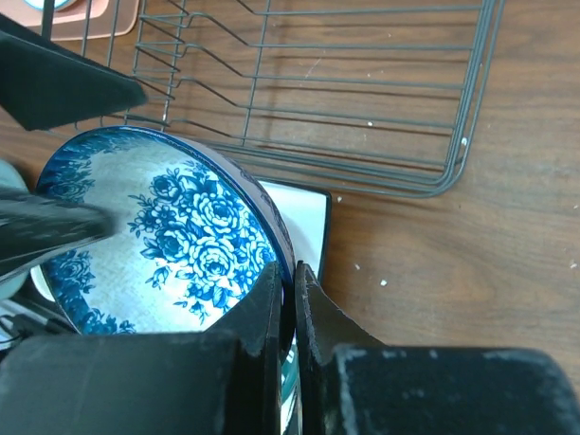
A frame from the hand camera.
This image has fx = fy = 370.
- Which one is closer to the lens, the spot at (370, 246) or the spot at (3, 24), in this image?
[A] the spot at (370, 246) [B] the spot at (3, 24)
- B
- How far is the spot at (117, 224) from me, looking through this camera?
[A] 26.7 centimeters [B] 42.9 centimeters [C] 10.4 centimeters [D] 16.6 centimeters
- D
- Estimate the depth separation of the spot at (181, 63) relative to the spot at (430, 53).
[A] 2.5 centimeters [B] 1.2 centimeters [C] 12.0 centimeters [D] 5.5 centimeters
- C
- Please report the distance between the lens and the spot at (548, 307).
[A] 59.0 centimeters [B] 27.9 centimeters [C] 13.2 centimeters
- B
- How far back from the lens is the spot at (559, 68)?
[A] 27.7 centimeters [B] 17.6 centimeters
- A
- Give an estimate of the distance between the spot at (430, 53) and the spot at (548, 307).
[A] 14.3 centimeters [B] 9.1 centimeters [C] 22.6 centimeters
- C
